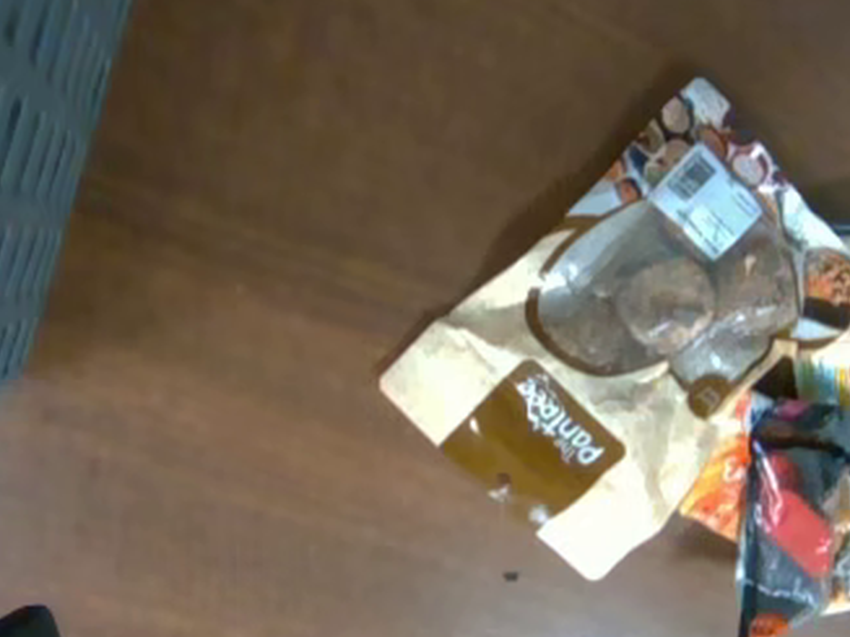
[request] Can I get the width of the snack packet at pixel x=565, y=386?
[reply] Approximately 14.0cm
[request] What's the span of the snack packet at pixel x=565, y=386 along its longest direction?
[reply] Approximately 22.2cm
[request] From where this photo was taken, how far away is the snack packet at pixel x=565, y=386?
[reply] Approximately 41.7cm
